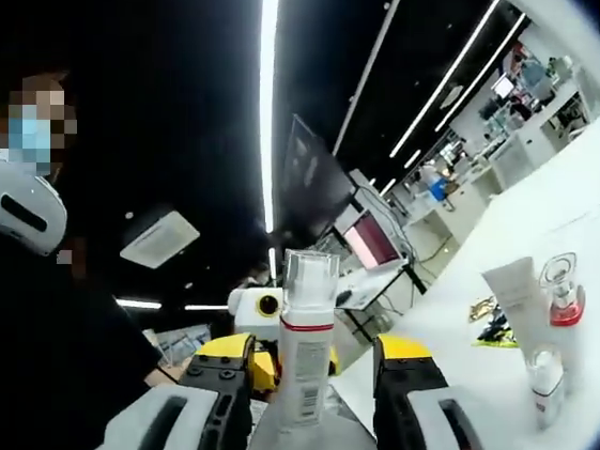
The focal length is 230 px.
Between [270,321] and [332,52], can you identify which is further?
[332,52]

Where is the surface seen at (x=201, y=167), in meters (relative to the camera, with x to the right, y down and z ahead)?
(-1.146, -0.678, 2.401)

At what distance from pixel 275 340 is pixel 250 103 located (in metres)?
2.363

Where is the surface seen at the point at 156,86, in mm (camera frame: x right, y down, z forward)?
(-1171, -1144, 1305)

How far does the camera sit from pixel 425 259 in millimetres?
3409

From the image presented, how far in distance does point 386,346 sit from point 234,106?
2386 millimetres

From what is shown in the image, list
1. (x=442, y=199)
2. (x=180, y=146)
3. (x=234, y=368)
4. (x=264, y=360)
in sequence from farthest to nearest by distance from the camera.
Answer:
(x=442, y=199), (x=180, y=146), (x=264, y=360), (x=234, y=368)

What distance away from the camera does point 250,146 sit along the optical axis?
2631mm

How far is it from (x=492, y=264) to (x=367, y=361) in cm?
45.5

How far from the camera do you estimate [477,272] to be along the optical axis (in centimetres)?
49.5

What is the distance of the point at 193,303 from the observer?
4.569 metres

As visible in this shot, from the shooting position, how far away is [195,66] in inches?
54.53

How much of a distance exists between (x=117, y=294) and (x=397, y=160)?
22.436 feet

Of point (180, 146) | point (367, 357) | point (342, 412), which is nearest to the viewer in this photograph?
point (342, 412)

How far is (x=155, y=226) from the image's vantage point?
2176 mm

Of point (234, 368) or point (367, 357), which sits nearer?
point (234, 368)

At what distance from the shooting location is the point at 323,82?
2404mm

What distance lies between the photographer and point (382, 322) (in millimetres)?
2040

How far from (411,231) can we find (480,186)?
1710mm

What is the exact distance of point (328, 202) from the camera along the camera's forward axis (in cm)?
89.9

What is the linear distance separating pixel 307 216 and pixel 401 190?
4.674 meters

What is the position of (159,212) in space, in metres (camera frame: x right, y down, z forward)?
(-1.769, -0.175, 2.462)

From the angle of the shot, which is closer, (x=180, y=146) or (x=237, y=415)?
(x=237, y=415)
